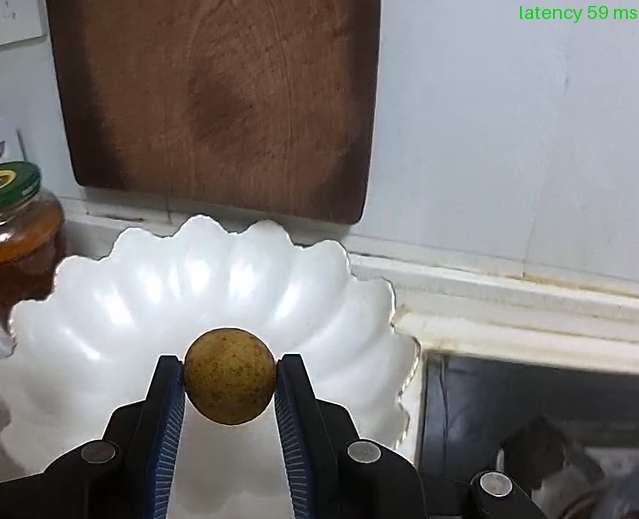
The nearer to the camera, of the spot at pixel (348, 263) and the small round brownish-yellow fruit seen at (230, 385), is the small round brownish-yellow fruit seen at (230, 385).
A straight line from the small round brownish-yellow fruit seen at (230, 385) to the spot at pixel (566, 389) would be 33.6cm long.
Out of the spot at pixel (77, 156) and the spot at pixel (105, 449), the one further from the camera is the spot at pixel (77, 156).
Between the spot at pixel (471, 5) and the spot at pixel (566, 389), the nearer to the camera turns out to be the spot at pixel (471, 5).
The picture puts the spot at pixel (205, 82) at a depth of 30.2cm.
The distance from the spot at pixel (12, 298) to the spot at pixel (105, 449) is 30.9cm.
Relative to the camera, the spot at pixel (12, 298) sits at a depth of 30.0cm.
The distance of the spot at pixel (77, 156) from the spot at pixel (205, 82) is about 15.2cm.
